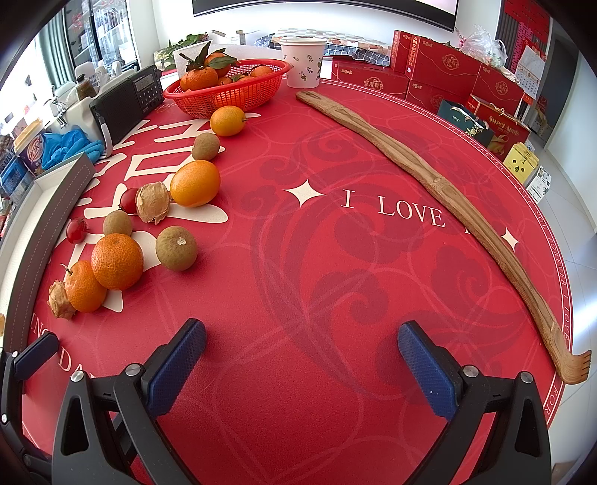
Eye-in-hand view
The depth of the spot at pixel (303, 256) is 136mm.
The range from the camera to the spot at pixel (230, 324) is 114mm.
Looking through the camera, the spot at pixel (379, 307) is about 119mm away.
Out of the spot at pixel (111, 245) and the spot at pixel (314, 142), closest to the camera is the spot at pixel (111, 245).
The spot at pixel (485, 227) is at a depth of 140mm.
